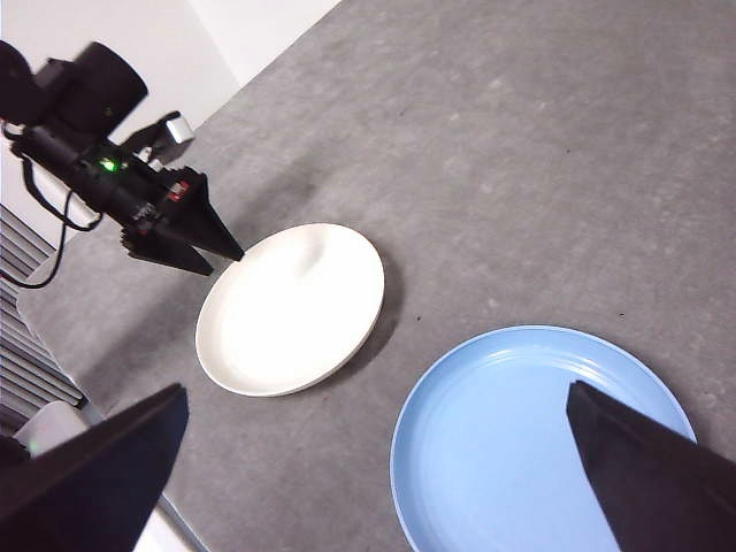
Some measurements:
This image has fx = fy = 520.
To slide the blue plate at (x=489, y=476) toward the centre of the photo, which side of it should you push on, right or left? right
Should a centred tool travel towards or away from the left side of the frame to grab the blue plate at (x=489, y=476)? away from
